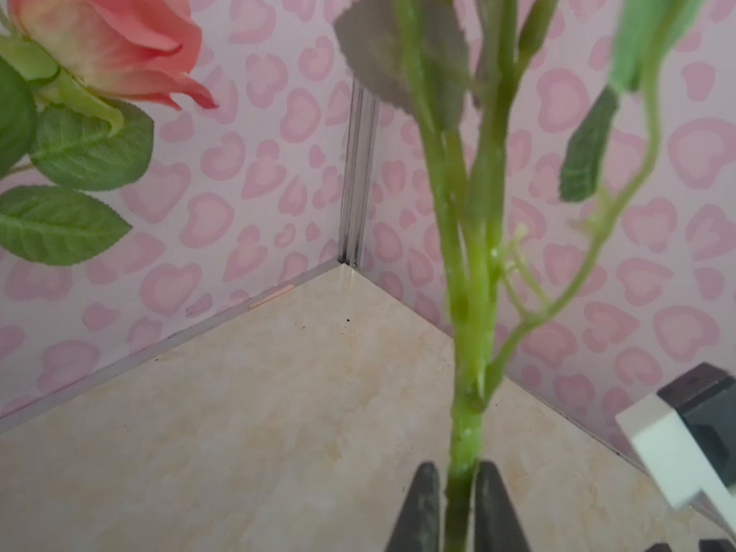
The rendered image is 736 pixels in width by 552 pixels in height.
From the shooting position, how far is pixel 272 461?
0.51 metres

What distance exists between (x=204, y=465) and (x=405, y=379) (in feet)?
0.78

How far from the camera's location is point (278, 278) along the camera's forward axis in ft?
2.48

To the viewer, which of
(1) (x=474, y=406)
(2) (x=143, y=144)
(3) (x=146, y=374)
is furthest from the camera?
(3) (x=146, y=374)

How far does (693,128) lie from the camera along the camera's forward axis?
406mm

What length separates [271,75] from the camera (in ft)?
1.89

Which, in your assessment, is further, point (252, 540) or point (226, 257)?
point (226, 257)

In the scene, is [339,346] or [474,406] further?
[339,346]

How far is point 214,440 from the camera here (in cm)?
52.9

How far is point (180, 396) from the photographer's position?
57.0cm

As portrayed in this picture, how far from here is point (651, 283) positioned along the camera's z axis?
0.49 m

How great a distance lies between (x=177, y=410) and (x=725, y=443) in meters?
0.53

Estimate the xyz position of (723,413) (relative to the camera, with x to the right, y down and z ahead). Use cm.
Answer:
(12.9, 4.7, 14.4)

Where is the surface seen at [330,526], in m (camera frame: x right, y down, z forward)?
(-0.029, 0.222, 0.463)

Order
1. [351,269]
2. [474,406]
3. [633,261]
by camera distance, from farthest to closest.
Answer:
[351,269] > [633,261] > [474,406]

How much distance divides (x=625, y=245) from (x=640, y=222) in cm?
3.4

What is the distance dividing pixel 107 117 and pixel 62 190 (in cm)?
3.8

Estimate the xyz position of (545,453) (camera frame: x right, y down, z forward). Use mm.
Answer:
(218, 201, 530)

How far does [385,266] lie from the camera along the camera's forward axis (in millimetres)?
811

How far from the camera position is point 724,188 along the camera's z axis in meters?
0.41

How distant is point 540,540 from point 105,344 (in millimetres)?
532

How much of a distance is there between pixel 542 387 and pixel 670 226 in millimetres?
307

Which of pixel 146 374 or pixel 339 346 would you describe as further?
pixel 339 346
